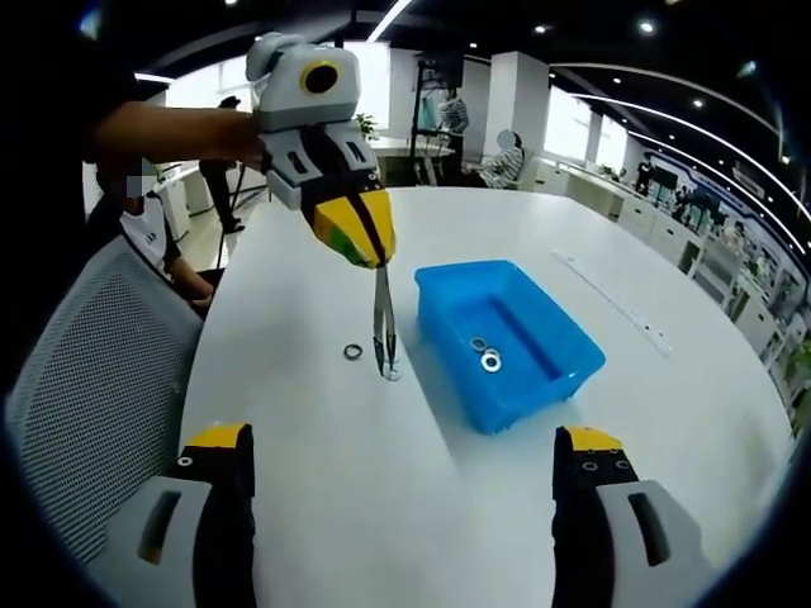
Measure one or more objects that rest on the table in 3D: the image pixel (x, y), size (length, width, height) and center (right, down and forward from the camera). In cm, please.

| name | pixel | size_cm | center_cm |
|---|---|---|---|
| blue plastic bin | [546, 357] | [17.4, 12.8, 5.3] | [9.0, 2.8, 23.6] |

